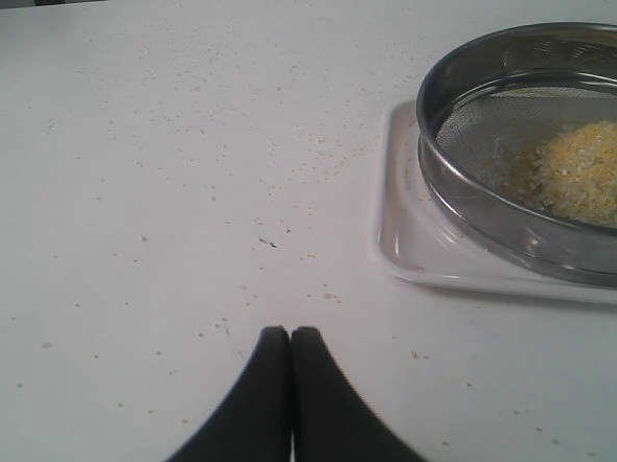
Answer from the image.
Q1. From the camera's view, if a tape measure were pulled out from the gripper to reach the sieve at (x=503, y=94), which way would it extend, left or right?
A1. right

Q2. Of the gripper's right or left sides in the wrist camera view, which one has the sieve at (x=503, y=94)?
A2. right

